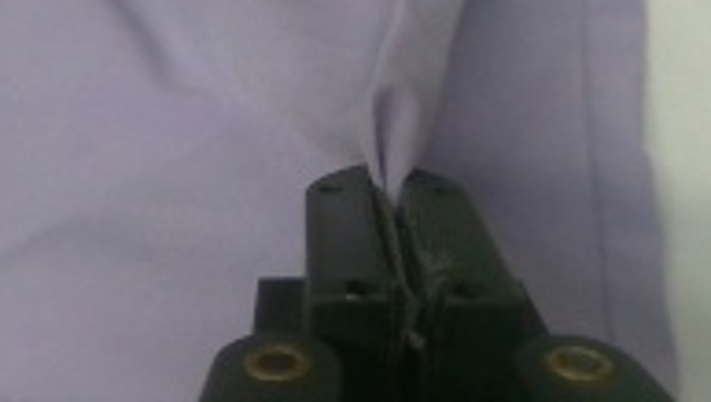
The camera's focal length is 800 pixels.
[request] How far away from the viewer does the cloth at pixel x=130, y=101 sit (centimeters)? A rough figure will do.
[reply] 17
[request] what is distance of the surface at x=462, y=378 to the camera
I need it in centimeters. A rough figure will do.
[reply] 8
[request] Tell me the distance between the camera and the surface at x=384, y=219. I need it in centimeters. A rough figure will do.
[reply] 10
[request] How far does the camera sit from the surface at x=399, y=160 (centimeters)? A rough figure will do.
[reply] 13
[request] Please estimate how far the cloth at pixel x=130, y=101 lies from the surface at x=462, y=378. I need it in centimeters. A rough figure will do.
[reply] 12
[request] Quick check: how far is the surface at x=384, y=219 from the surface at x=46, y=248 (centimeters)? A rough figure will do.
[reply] 9
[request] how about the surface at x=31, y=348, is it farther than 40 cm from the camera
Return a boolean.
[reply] false
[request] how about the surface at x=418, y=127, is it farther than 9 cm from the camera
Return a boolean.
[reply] true
